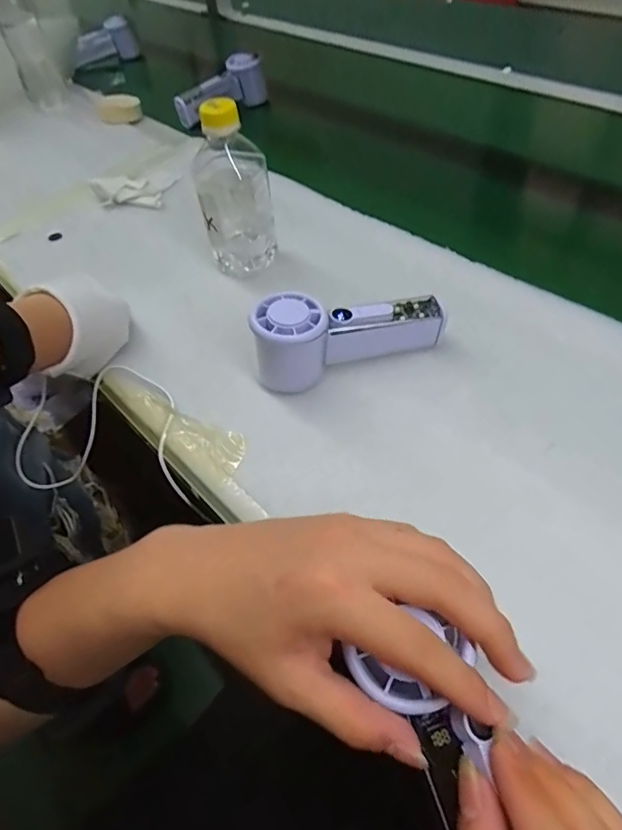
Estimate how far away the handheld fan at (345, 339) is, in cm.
39.4
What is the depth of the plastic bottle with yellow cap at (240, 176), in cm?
45.1
